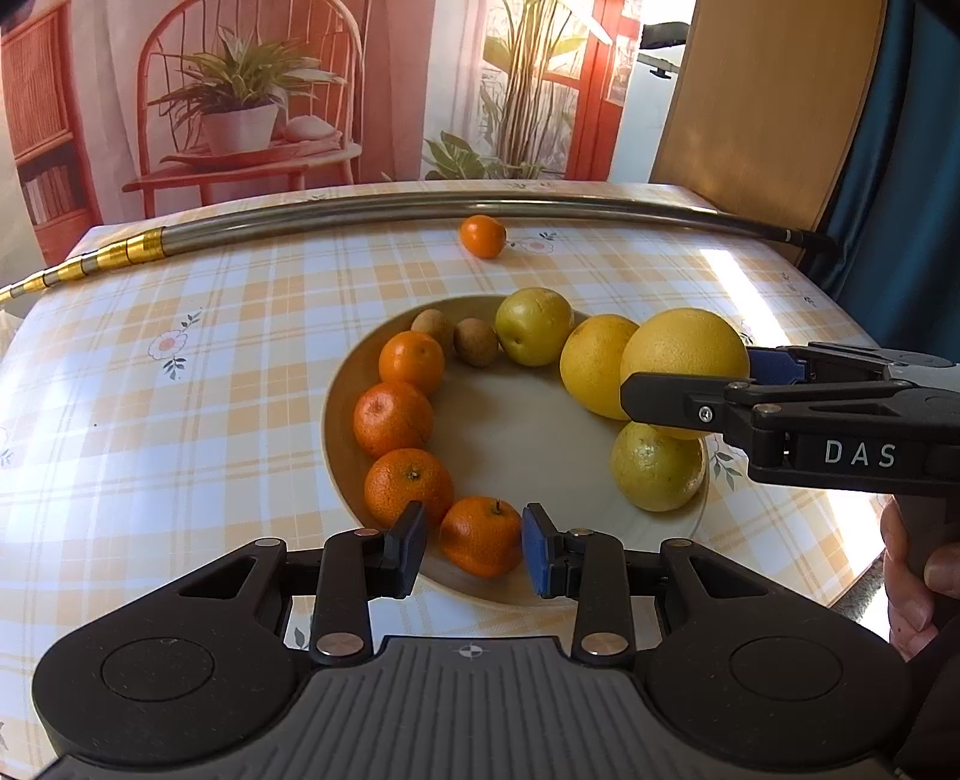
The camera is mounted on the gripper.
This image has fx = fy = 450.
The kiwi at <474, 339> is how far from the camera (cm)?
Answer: Approximately 25.6 centimetres
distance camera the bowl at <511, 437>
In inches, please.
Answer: Approximately 9.2 inches
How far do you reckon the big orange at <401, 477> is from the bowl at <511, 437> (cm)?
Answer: Approximately 7.6 centimetres
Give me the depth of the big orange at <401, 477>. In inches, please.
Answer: Approximately 6.9 inches
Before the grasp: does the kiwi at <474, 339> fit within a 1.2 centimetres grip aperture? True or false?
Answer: False
